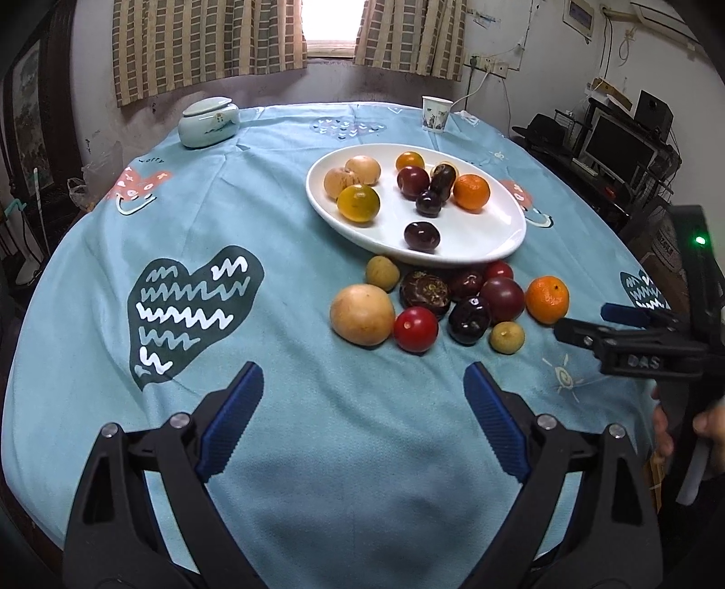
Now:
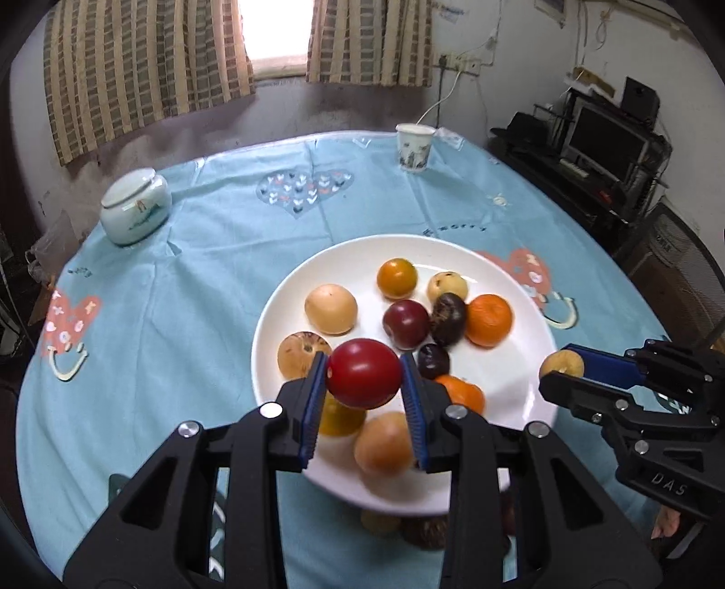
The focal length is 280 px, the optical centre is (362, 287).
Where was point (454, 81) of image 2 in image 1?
[482, 80]
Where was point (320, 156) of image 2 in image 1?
[361, 113]
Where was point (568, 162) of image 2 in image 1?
[581, 162]
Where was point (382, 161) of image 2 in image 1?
[410, 122]
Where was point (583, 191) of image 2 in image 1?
[590, 185]
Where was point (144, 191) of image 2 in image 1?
[222, 109]
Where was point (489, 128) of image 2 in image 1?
[511, 126]
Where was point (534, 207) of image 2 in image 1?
[528, 163]
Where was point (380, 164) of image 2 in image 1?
[408, 123]
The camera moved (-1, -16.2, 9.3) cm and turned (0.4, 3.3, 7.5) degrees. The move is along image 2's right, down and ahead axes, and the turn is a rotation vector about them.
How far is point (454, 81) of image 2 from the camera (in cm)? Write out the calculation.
Match in image 1: (482, 80)
Lens distortion: too large to triangulate
Depth ≈ 92.0 cm
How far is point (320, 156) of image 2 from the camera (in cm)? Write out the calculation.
Match in image 1: (361, 113)
Lens distortion: too large to triangulate
Depth ≈ 50.4 cm
